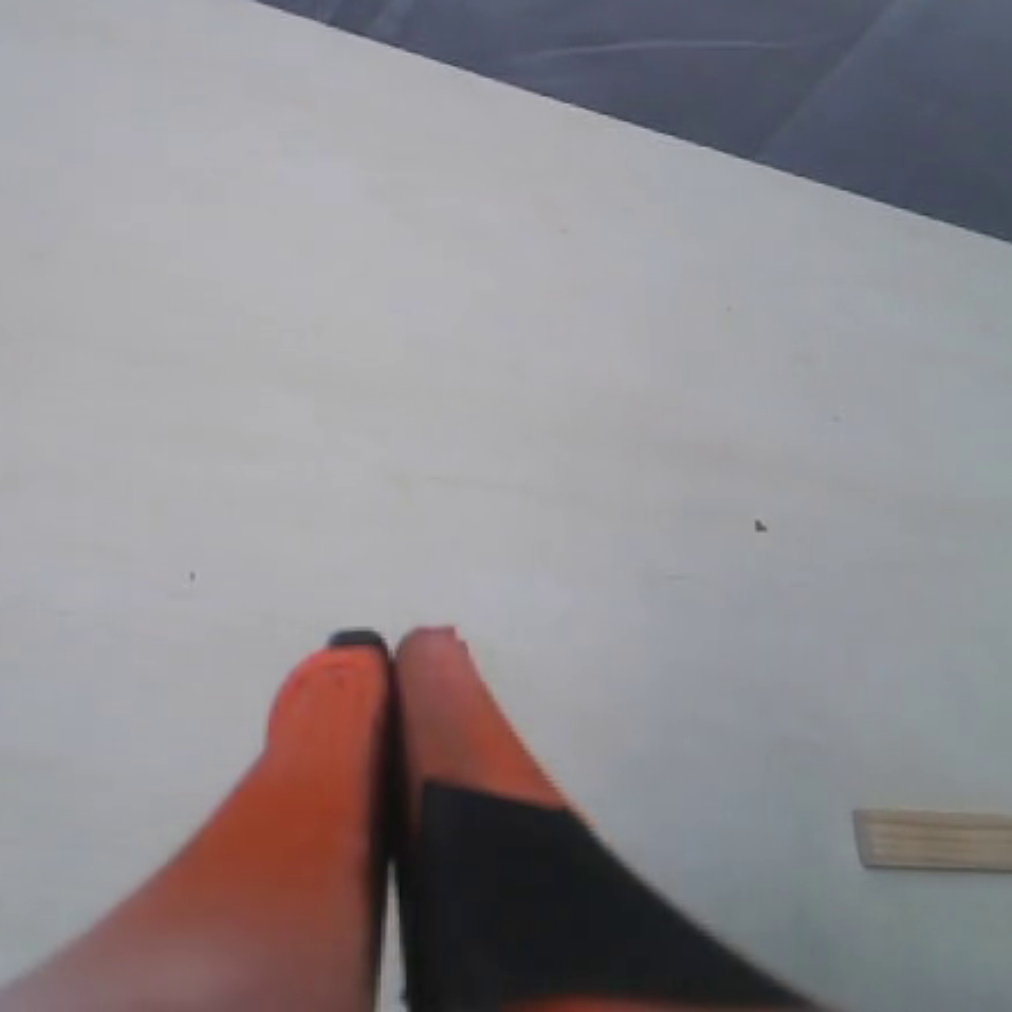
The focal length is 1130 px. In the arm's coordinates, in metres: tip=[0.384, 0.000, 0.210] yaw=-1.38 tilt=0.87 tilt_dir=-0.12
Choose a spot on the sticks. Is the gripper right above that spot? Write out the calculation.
Sticks: pixel (971, 838)
Where the gripper would land: (97, 869)
Offset right in the image ≈ 0.299 m
Offset up in the image ≈ 0.019 m
Image right, in the arm's axes = (cos(yaw), sin(yaw)) = (cos(-1.38), sin(-1.38)) = (0.190, -0.982)
Image up, in the arm's axes = (-sin(yaw), cos(yaw)) = (0.982, 0.190)
Move = offset right × image right + offset up × image up = 0.299 × (0.190, -0.982) + 0.019 × (0.982, 0.190) = (0.075, -0.290) m
Target = tip + move = (0.384, 0.000) + (0.075, -0.290) = (0.459, -0.290) m
Distance to move = √(0.075² + (-0.290)²) = 0.300 m
Lined up (within 0.02 m)? 0.300 ≥ 0.02, so no
